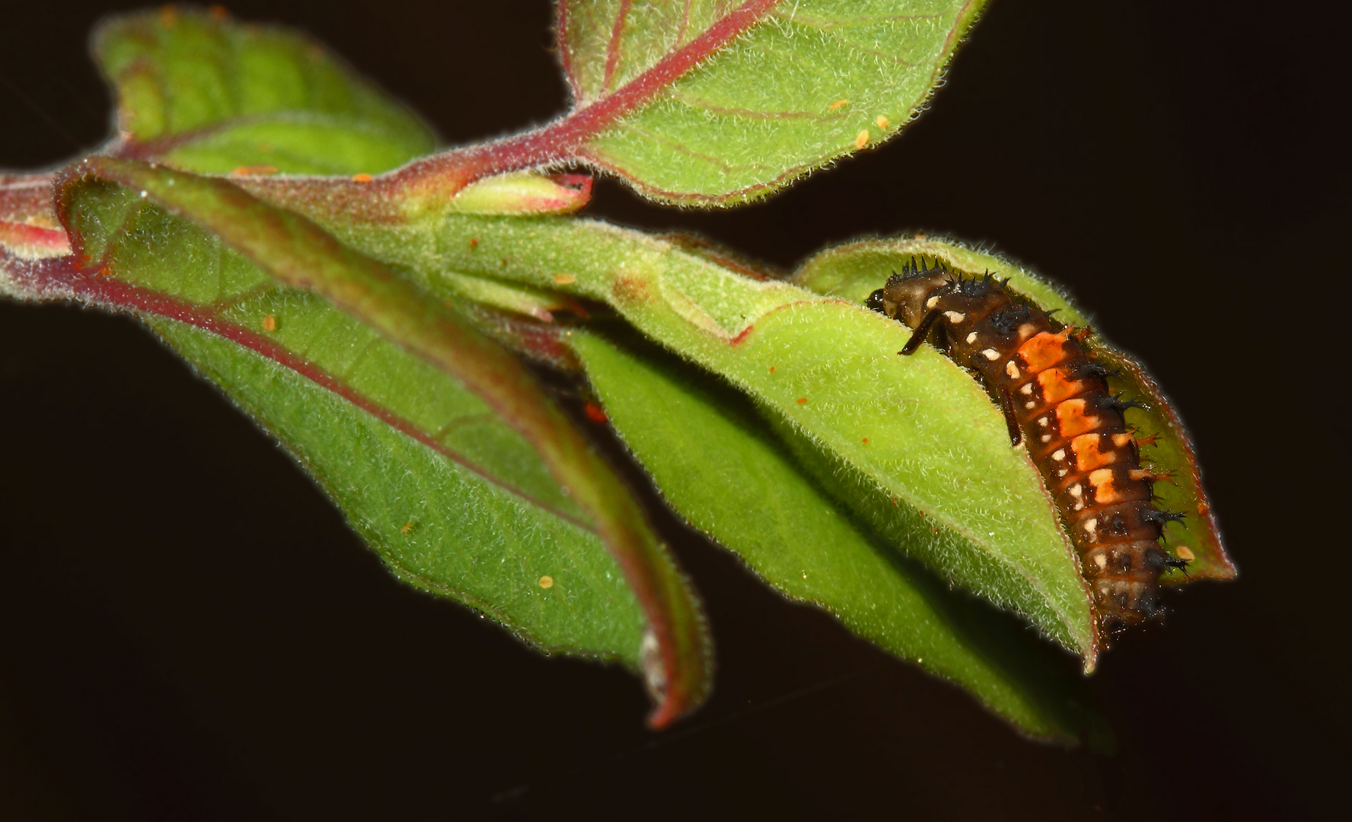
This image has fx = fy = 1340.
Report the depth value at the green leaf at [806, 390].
0.031 m.
